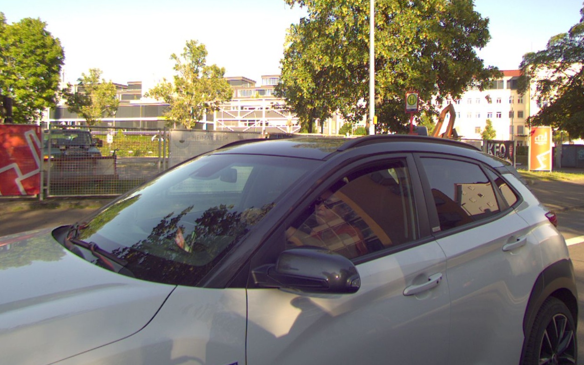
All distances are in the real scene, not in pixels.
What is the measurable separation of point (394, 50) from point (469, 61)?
299cm

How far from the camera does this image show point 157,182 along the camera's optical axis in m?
2.49

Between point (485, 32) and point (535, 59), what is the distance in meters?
28.7

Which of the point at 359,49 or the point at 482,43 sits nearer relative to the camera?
the point at 482,43

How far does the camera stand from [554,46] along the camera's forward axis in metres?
41.8

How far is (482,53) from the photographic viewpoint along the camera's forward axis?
1694 cm

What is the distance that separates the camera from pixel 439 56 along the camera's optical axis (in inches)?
586

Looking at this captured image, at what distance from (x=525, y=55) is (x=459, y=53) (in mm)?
28426

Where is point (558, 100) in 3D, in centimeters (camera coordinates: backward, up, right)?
(-3916, 663, 2205)

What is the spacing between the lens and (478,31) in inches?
604

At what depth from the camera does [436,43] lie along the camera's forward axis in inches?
619

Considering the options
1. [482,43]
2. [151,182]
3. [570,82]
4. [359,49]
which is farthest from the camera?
[570,82]

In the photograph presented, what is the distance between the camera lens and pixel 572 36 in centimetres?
3997

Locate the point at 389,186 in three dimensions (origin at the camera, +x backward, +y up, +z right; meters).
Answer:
(-3.65, -0.02, 0.75)

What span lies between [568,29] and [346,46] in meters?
31.9

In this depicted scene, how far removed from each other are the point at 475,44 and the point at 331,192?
608 inches

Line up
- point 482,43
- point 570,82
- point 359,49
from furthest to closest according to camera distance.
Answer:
point 570,82, point 359,49, point 482,43

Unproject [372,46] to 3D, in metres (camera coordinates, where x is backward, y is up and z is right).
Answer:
(-14.42, 4.13, 2.55)

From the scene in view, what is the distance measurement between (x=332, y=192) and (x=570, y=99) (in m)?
41.5

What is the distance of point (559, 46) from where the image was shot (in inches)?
1602

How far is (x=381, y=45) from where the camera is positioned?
14495mm

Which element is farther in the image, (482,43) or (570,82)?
(570,82)

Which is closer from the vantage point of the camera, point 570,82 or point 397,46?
point 397,46
